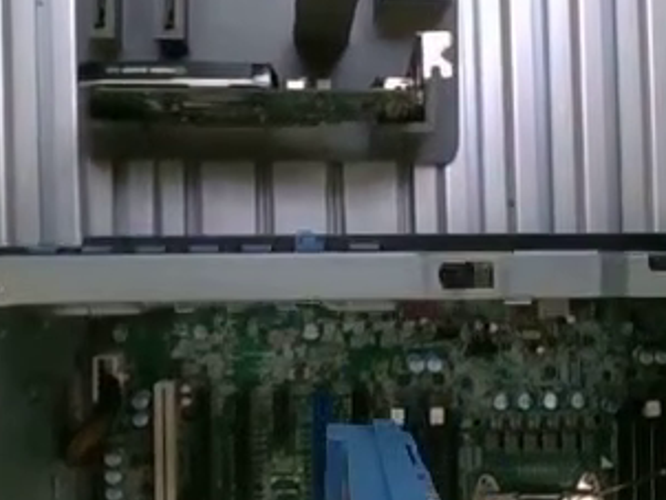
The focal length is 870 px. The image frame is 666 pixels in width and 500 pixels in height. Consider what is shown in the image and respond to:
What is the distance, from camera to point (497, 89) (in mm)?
489

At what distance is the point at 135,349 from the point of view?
45.6 cm

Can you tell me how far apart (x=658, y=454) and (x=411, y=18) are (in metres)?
0.271

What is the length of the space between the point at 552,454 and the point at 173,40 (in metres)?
0.298

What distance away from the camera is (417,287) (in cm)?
31.4

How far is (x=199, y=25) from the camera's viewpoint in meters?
0.472

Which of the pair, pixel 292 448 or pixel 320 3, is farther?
pixel 292 448

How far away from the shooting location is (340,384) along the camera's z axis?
0.461 metres

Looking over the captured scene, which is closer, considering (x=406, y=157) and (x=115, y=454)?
(x=115, y=454)

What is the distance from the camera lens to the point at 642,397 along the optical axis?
465 millimetres

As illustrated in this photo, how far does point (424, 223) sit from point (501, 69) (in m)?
0.097

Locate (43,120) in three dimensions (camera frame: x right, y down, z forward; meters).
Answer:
(-0.157, -0.070, 0.475)

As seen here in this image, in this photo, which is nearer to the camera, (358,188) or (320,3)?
(320,3)

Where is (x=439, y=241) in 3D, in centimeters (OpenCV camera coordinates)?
(5.7, -0.4, 46.7)

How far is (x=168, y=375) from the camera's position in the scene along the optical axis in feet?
1.494

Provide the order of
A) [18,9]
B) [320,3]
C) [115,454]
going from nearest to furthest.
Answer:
[320,3]
[115,454]
[18,9]

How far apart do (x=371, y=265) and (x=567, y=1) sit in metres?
0.261

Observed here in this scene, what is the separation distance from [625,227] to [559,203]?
0.133 feet

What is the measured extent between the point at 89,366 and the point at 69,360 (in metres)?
0.032

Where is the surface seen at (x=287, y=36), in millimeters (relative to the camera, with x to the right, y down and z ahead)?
(-24, -115, 475)

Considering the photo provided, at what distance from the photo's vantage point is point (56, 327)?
39.5 cm

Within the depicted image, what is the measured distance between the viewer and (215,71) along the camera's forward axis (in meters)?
0.402

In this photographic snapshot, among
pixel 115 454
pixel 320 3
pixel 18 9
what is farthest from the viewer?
pixel 18 9
